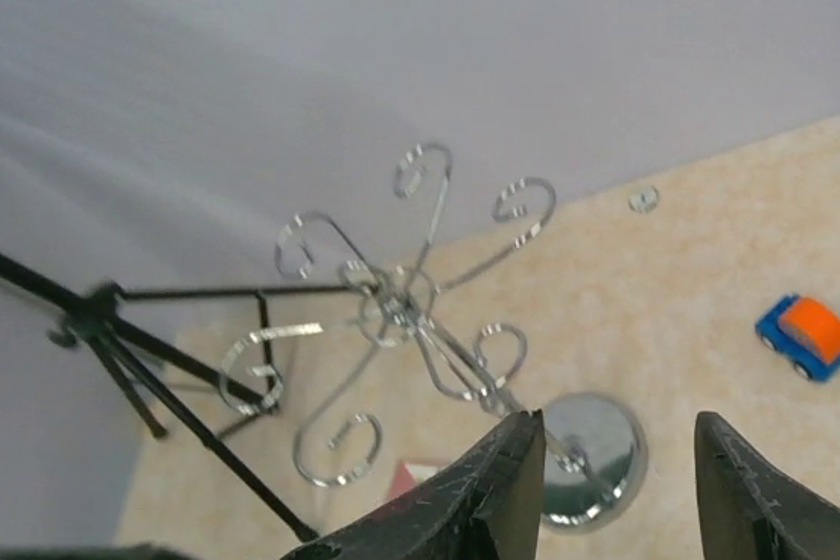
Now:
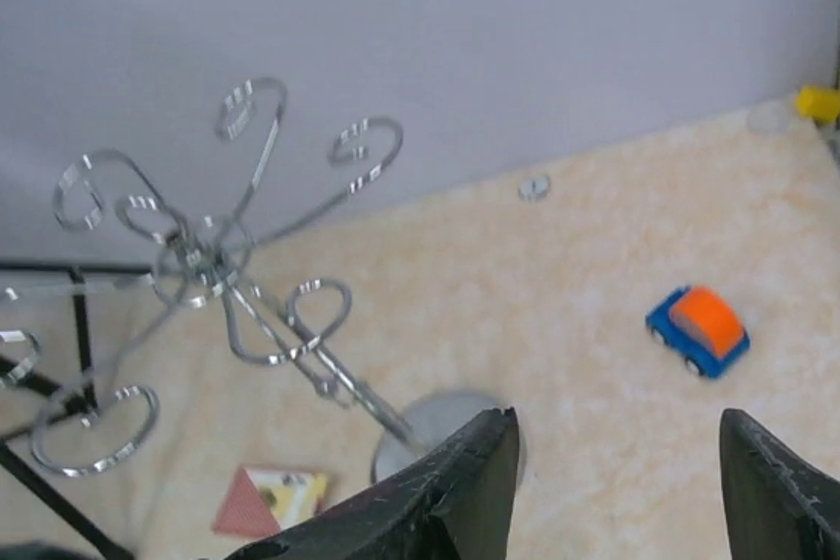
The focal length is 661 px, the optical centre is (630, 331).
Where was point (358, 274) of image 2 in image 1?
[488, 286]
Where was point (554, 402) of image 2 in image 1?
[672, 404]
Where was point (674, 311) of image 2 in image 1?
[783, 319]
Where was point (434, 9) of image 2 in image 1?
[552, 47]
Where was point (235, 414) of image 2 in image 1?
[391, 414]
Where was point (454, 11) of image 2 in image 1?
[570, 47]
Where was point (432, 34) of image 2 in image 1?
[551, 69]
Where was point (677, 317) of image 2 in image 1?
[786, 324]
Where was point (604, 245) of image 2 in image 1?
[712, 254]
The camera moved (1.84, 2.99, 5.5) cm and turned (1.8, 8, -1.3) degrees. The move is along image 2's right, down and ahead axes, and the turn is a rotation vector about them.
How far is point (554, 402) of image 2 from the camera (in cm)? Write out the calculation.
Match in image 1: (672, 404)
Lens distortion: small
Corrected for the turn = (672, 404) rotated by (-1.8, -8, 1.3) degrees = (578, 425)
Parallax in x = 578 - 554 = 24 px
Pixels from centre = 578 - 630 = -52 px
Depth = (focal length * move right - pixels from centre * move ahead) / parallax = (661 * 1.84 - (-52) * 5.5) / 24 = (1216.24 - (-286)) / 24 = 1502.24 / 24 = 62.6 cm
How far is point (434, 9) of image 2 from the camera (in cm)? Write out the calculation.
Match in image 1: (552, 47)
Lens distortion: small
Corrected for the turn = (552, 47) rotated by (-1.8, -8, 1.3) degrees = (464, 62)
Parallax in y = 62 - 9 = 53 px
Pixels from centre = 62 - 331 = -269 px
Depth = (focal length * move down - pixels from centre * move ahead) / parallax = (661 * 2.99 - (-269) * 5.5) / 53 = (1976.39 - (-1479.5)) / 53 = 3455.89 / 53 = 65.2 cm
